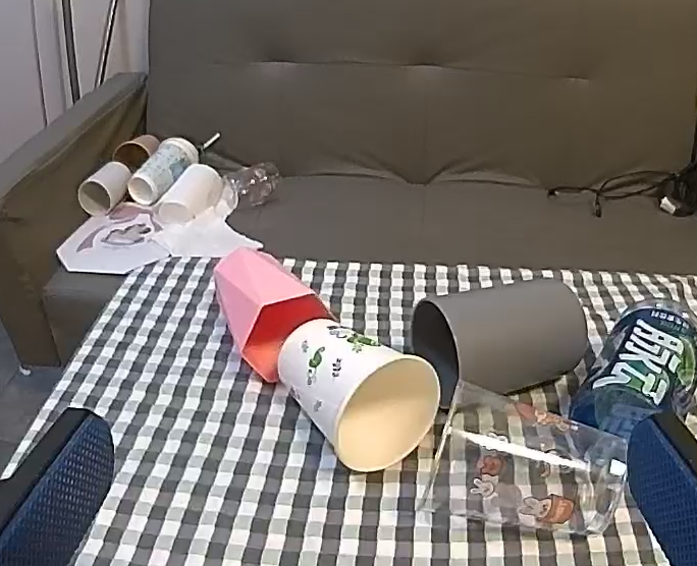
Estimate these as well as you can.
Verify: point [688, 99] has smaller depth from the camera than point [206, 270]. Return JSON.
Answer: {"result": false}
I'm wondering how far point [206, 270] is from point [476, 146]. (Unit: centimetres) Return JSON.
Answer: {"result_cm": 79.1}
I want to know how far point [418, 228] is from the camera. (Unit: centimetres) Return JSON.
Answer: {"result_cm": 103.1}
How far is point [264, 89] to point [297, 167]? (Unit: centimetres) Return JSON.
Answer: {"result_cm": 16.9}
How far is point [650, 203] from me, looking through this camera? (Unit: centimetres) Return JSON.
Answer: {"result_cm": 113.6}
